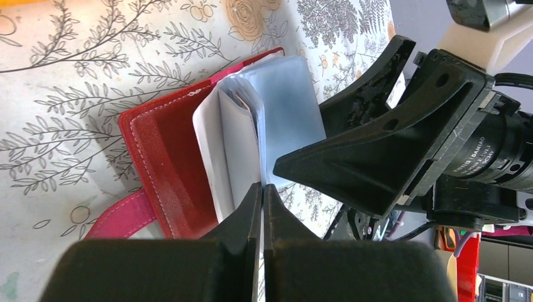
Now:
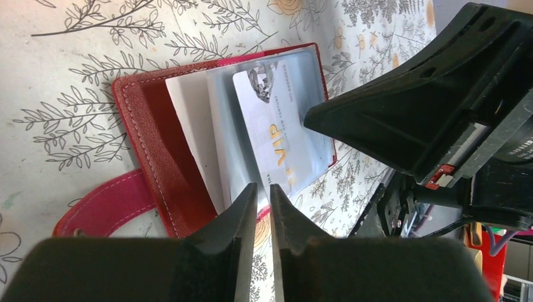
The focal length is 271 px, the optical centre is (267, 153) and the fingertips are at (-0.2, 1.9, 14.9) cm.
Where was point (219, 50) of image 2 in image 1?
[182, 76]
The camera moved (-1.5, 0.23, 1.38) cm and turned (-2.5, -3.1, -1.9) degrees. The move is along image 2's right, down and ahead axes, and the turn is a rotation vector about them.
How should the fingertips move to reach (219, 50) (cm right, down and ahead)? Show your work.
In image 1: (182, 76)
Lens distortion: small
With the camera's turn undone = (182, 76) rotated by (2.5, 3.1, 1.9) degrees = (200, 62)
Shift in x = 200 - 219 = -19 px
Pixels from centre = 200 - 267 = -67 px
Depth = (focal length · move right - pixels from centre · move ahead) / shift = (271 · (-1.5) - (-67) · 1.38) / (-19) = (-406.5 - (-92.46)) / (-19) = -314.04 / (-19) = 16.5 cm
Right of the camera = (x - centre x) · depth / focal length = (219 - 267) · 16.5 / 271 = -2.9 cm
Down from the camera = (y - centre y) · depth / focal length = (50 - 153) · 16.5 / 271 = -6.3 cm
From the fingertips = (right, down, depth) - fingertips = (-2.9, -6.3, 16.5) - (-0.2, 1.9, 14.9) = (-2.7, -8.2, 1.6) cm
If I closed now, would that point be between the fingertips? no
